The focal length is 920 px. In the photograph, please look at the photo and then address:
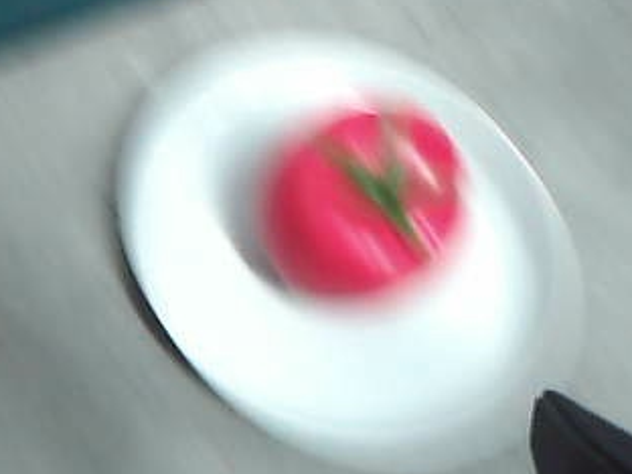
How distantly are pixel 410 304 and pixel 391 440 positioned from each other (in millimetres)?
60

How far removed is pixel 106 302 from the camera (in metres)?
0.34

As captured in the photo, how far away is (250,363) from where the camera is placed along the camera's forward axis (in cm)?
34.4

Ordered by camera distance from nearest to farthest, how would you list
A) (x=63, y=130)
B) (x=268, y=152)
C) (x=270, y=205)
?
(x=270, y=205) < (x=63, y=130) < (x=268, y=152)

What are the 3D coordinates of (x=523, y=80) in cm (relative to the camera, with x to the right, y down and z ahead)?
(10.3, -7.9, 47.2)

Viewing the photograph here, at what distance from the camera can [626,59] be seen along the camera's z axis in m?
0.51

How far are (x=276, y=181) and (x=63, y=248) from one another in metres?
0.09

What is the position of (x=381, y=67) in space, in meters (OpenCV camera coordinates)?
(0.030, -0.077, 0.420)

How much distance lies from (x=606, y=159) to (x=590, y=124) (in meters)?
0.02

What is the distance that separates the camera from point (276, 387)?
0.34 m

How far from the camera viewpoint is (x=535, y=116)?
0.46 m

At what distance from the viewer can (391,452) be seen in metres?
0.35

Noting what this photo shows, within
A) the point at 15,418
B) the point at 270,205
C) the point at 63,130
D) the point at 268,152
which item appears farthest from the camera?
the point at 268,152

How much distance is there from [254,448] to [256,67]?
16.3cm

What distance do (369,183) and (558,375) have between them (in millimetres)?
129

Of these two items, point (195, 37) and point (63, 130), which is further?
point (195, 37)

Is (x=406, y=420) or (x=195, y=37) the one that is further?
(x=195, y=37)

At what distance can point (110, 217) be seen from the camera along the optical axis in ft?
1.17

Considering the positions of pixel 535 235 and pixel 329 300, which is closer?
pixel 329 300

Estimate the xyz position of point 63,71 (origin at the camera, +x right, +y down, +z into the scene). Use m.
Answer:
(-0.107, -0.070, 0.381)

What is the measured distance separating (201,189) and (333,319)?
74 mm

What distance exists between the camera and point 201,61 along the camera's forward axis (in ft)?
1.34

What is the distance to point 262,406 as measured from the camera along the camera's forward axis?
333 mm
